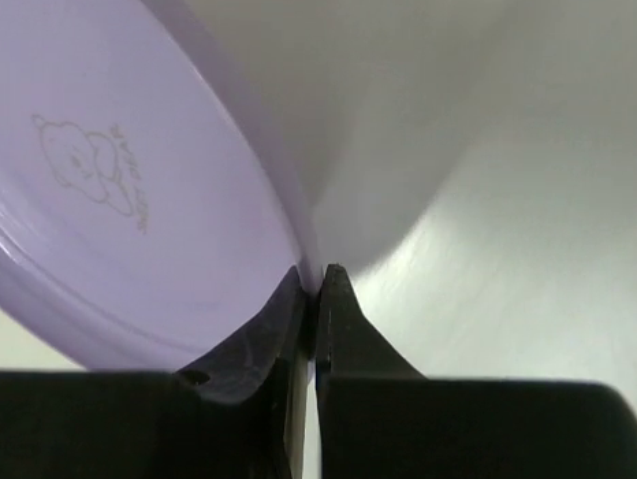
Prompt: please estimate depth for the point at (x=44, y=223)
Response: I'd say 20cm.

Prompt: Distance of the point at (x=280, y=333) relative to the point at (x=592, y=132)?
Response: I get 14cm.

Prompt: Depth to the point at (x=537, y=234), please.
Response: About 19cm from the camera.

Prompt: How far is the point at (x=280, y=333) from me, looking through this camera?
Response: That's 10cm.

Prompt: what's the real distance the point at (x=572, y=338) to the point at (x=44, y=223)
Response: 20cm or so.

